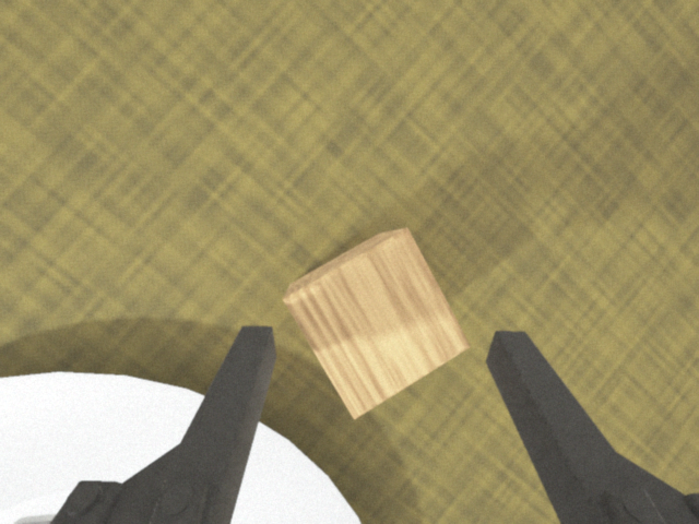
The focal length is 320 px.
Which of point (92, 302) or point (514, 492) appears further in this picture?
point (514, 492)

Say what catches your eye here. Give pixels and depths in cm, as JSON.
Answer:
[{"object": "block", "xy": [376, 319], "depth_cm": 9.8}]

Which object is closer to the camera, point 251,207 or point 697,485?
point 251,207

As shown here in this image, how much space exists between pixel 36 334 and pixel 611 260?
0.252 m

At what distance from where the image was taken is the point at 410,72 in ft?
0.458

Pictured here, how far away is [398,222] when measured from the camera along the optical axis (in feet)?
0.465

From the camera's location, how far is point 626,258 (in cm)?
15.7

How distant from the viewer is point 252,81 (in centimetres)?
13.1

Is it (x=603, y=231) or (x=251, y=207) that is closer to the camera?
(x=251, y=207)

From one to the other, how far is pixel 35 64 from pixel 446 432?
225 mm

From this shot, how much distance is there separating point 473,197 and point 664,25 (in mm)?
126

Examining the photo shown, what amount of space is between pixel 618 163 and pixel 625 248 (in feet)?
0.135

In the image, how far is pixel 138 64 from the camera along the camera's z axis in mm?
126

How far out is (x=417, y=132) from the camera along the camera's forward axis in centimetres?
14.1

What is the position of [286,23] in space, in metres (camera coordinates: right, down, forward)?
(-0.026, -0.098, 0.132)

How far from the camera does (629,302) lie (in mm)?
159

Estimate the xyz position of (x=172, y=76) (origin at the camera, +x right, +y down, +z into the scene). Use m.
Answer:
(-0.070, -0.073, 0.128)

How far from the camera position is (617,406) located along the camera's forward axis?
0.160 meters
